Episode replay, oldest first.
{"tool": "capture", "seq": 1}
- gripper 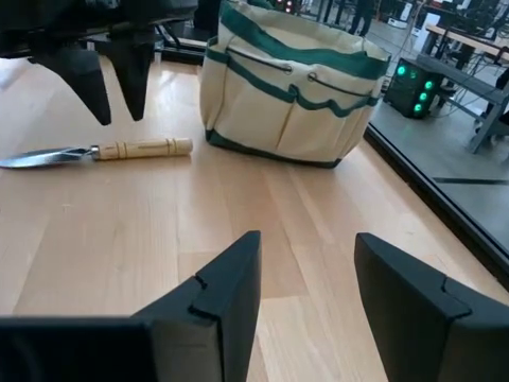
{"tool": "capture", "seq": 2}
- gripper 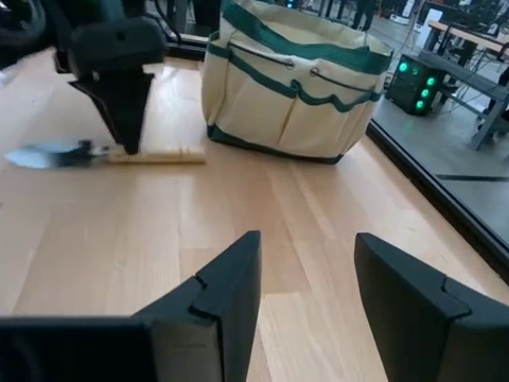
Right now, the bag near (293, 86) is 25.8 cm from the gripper tips.
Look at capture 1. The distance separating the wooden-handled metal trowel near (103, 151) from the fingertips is 29.9 cm.
